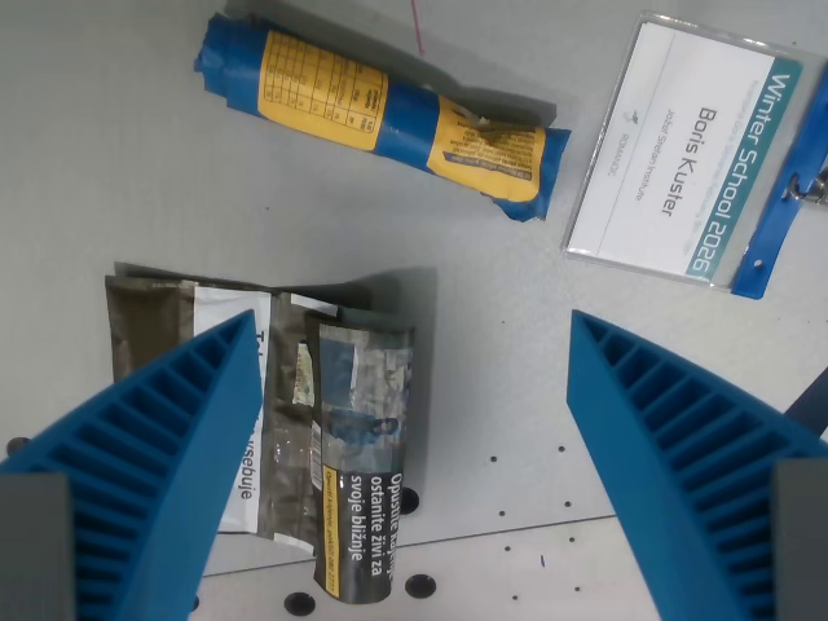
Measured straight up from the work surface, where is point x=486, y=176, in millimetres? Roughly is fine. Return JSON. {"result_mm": 31}
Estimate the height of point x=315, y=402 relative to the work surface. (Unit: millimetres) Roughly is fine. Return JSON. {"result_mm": 17}
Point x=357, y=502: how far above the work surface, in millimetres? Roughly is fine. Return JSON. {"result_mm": 38}
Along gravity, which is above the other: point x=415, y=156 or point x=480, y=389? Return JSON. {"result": "point x=415, y=156"}
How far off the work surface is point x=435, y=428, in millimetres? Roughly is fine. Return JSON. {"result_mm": 0}
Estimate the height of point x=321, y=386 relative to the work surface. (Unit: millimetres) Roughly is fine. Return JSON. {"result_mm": 24}
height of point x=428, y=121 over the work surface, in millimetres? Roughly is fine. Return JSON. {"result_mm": 31}
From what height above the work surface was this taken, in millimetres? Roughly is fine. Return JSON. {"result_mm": 345}
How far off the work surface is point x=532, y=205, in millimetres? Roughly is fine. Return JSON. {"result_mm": 27}
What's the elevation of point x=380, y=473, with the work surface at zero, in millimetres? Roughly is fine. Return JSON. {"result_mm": 37}
